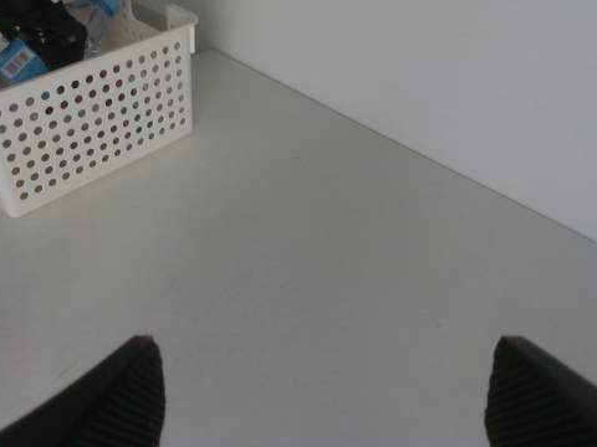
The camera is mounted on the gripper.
dist the dustbin at [88, 124] to the surface at [539, 211]? Answer in a sentence.

The dustbin at [88, 124] and the surface at [539, 211] are 49 centimetres apart.

How far from the camera would you say the dustbin at [88, 124] is? Answer in a sentence.

The distance from the camera to the dustbin at [88, 124] is 57 centimetres.

Who is nearer to the camera, the surface at [93, 301] or the surface at [457, 152]? Answer in a sentence.

Checking the surface at [93, 301] against the surface at [457, 152], the one with less depth is the surface at [93, 301].

the depth at the surface at [259, 332]? Answer in a sentence.

The picture puts the surface at [259, 332] at a depth of 50 centimetres.

If I'm looking through this camera, how far away is the surface at [569, 93]? Answer in a sentence.

The camera sees the surface at [569, 93] at a depth of 54 centimetres.

